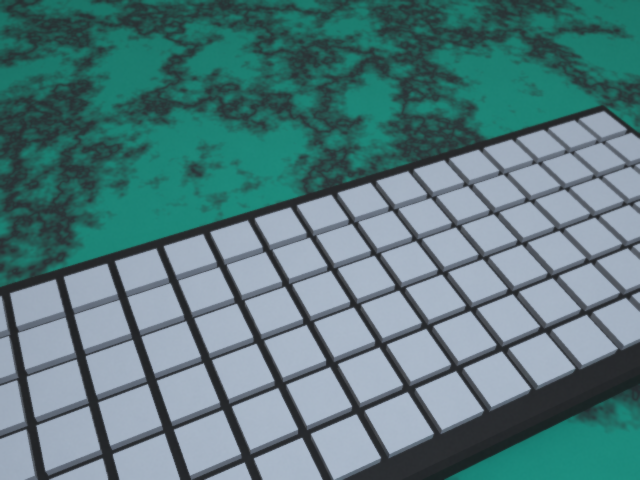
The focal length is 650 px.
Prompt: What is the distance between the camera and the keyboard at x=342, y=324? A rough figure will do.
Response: 0.23 m

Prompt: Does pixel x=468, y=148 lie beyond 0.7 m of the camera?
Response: Nope

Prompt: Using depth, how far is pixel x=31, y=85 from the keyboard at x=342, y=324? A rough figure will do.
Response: 0.24 m

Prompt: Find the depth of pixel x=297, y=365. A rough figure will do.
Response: 0.22 m

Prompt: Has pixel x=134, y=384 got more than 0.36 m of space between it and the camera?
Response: Nope

